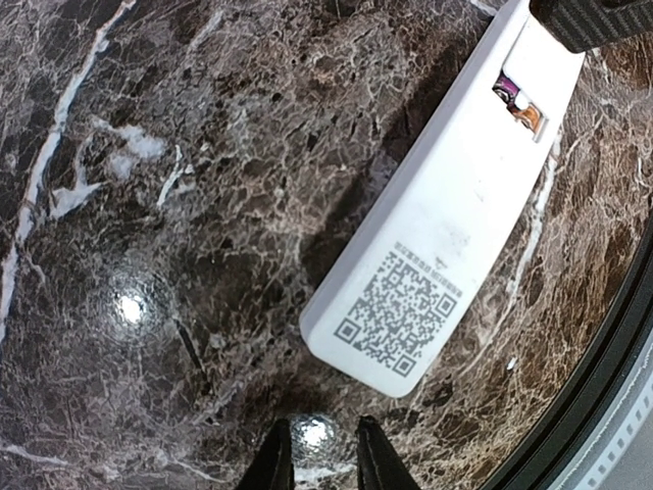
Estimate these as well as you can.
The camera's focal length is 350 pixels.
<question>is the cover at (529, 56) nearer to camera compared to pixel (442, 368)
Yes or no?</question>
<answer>Yes</answer>
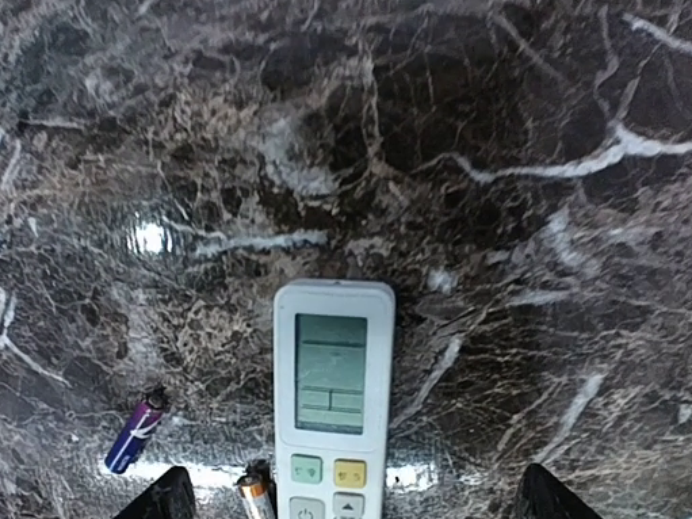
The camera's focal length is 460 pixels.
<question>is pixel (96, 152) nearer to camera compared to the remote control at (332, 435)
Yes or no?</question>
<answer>No</answer>
